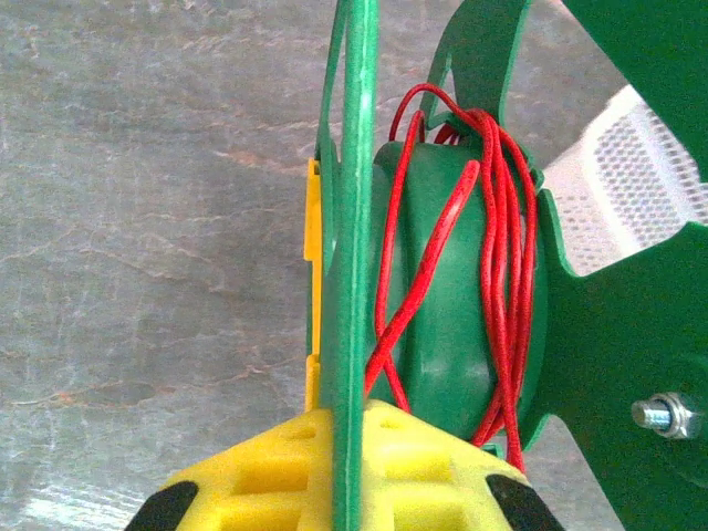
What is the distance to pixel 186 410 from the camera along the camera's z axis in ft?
1.035

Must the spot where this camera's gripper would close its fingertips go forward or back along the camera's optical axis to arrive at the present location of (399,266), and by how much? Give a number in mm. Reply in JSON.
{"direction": "forward", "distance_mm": 25}

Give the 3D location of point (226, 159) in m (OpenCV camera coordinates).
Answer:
(-0.094, -0.082, 0.333)

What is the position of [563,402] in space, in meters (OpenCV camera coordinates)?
(0.057, 0.036, 0.115)

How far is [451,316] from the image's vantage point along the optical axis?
118 millimetres

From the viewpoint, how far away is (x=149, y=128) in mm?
314

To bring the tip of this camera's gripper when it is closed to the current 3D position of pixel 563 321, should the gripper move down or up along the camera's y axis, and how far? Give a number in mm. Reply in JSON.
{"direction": "up", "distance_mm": 20}

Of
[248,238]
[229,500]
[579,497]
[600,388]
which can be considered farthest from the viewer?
[579,497]

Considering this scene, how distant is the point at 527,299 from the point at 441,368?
30 mm

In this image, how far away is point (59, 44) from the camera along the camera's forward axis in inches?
11.62

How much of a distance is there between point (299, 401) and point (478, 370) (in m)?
0.251

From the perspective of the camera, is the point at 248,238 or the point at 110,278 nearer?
the point at 110,278

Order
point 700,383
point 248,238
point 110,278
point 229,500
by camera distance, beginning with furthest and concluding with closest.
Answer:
point 248,238 → point 110,278 → point 700,383 → point 229,500

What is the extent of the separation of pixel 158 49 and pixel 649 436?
36.3 cm

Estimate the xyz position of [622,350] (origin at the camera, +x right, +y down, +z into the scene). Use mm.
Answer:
(62, 19, 98)

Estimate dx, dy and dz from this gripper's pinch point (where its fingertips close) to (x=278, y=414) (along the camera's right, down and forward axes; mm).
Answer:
(-56, 81, 247)

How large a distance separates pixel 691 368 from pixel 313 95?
336 mm

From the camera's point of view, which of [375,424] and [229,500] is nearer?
[229,500]

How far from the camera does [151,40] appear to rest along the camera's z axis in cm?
31.7

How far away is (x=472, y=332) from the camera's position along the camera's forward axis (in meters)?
0.120

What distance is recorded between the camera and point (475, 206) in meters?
0.126

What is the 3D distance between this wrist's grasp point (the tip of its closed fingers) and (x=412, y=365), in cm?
2.9

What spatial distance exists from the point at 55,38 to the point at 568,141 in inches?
18.35

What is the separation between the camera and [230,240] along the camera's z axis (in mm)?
332

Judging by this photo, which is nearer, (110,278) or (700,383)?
(700,383)

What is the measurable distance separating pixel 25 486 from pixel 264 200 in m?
0.249

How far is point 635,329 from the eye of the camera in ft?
0.313
